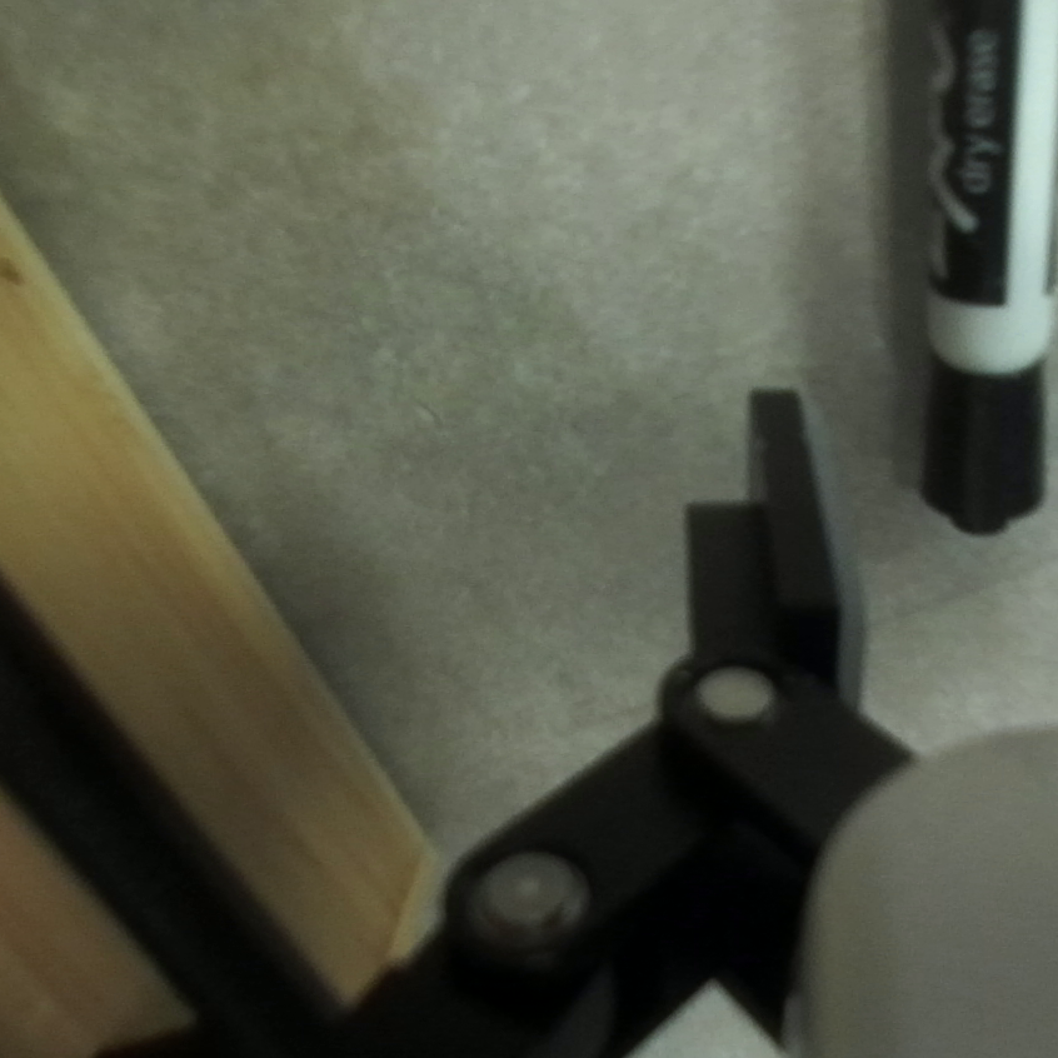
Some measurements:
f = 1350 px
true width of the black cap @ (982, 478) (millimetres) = 17
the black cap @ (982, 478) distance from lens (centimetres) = 19.5
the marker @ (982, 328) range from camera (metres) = 0.182
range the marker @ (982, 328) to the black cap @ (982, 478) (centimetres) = 2.4
